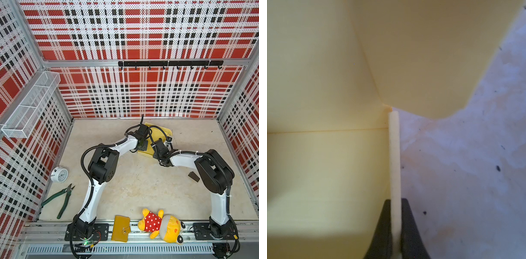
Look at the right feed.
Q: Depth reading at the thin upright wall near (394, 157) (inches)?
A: 2.9 inches
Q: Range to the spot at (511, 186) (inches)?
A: 3.9 inches
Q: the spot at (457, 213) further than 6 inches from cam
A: Nope
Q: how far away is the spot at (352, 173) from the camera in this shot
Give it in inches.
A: 4.5 inches
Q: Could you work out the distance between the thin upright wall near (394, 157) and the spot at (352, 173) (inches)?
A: 2.2 inches
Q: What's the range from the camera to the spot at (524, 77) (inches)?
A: 4.3 inches
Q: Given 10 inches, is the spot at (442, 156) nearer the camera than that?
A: Yep
